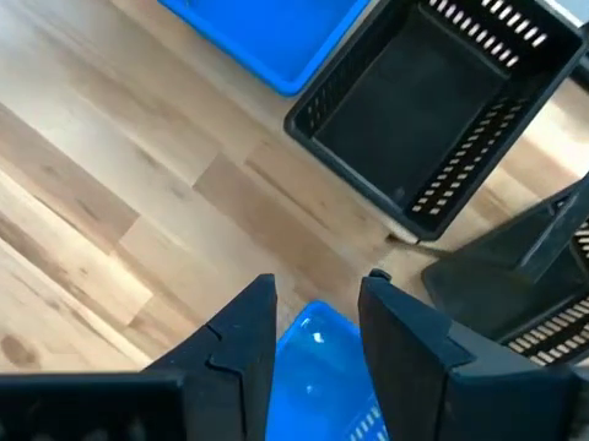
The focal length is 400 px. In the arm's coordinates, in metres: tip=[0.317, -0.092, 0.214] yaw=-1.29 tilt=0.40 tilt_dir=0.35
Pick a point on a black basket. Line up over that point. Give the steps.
Black basket: pixel (412, 114)
Going straight down, the gripper lands at: (302, 255)
Error right in the picture ≈ 0.082 m
Error up in the picture ≈ 0.107 m
Picture right, in the arm's axes = (cos(yaw), sin(yaw)) = (cos(-1.29), sin(-1.29)) = (0.277, -0.961)
Picture up, in the arm's axes = (-sin(yaw), cos(yaw)) = (0.961, 0.277)
Move = error right × picture right + error up × picture up = 0.082 × (0.277, -0.961) + 0.107 × (0.961, 0.277) = (0.126, -0.049) m
New position = tip + move = (0.317, -0.092) + (0.126, -0.049) = (0.443, -0.141) m
Length of the move = √(0.126² + (-0.049)²) = 0.135 m
Lined up already (within 0.02 m)? 0.135 ≥ 0.02, so no
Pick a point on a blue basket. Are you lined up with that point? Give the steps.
Blue basket: pixel (279, 34)
Going straight down, the gripper lands at: (302, 255)
Error right in the picture ≈ -0.019 m
Error up in the picture ≈ 0.176 m
Picture right, in the arm's axes = (cos(yaw), sin(yaw)) = (cos(-1.29), sin(-1.29)) = (0.277, -0.961)
Picture up, in the arm's axes = (-sin(yaw), cos(yaw)) = (0.961, 0.277)
Move = error right × picture right + error up × picture up = -0.019 × (0.277, -0.961) + 0.176 × (0.961, 0.277) = (0.164, 0.067) m
New position = tip + move = (0.317, -0.092) + (0.164, 0.067) = (0.481, -0.025) m
Length of the move = √(0.164² + 0.067²) = 0.177 m
Lined up (within 0.02 m)? 0.177 ≥ 0.02, so no
